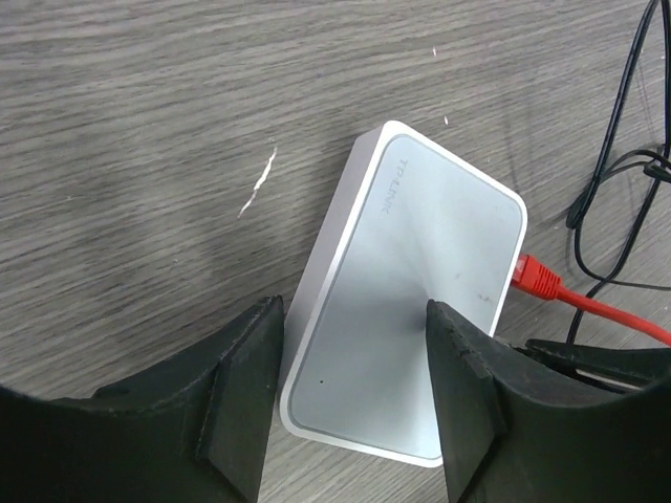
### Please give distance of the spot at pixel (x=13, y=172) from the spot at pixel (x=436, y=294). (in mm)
126 mm

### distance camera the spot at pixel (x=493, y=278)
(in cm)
16.1 cm

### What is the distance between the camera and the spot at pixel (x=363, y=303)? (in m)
0.140 m

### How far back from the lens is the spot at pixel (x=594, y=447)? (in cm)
4.6 cm

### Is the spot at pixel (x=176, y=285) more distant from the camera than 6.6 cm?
Yep

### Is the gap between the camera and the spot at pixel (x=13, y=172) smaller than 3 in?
Nope

